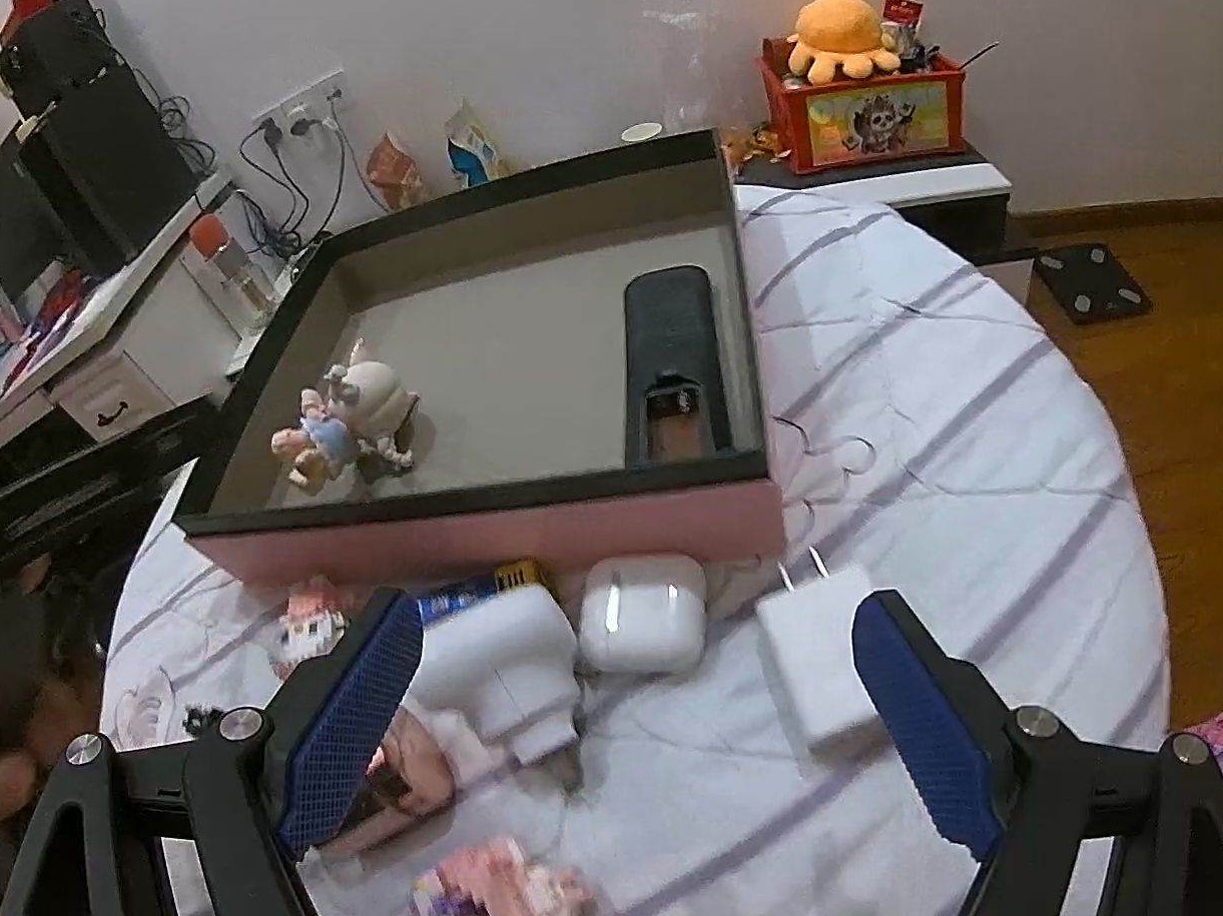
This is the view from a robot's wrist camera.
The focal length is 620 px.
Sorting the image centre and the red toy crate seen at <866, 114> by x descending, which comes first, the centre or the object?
the object
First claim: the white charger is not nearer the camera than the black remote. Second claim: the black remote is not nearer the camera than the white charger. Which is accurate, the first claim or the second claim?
the second claim
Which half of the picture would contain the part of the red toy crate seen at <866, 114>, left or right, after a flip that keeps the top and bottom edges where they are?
left
